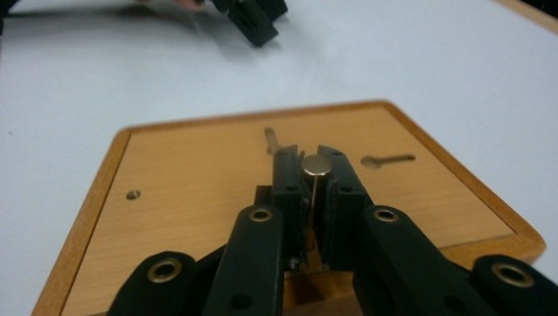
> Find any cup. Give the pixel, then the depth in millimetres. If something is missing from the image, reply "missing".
missing
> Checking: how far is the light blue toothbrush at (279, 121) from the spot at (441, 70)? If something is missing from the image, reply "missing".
missing
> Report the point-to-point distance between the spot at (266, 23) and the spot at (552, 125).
235 millimetres
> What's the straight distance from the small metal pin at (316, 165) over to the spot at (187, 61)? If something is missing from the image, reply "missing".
193 millimetres
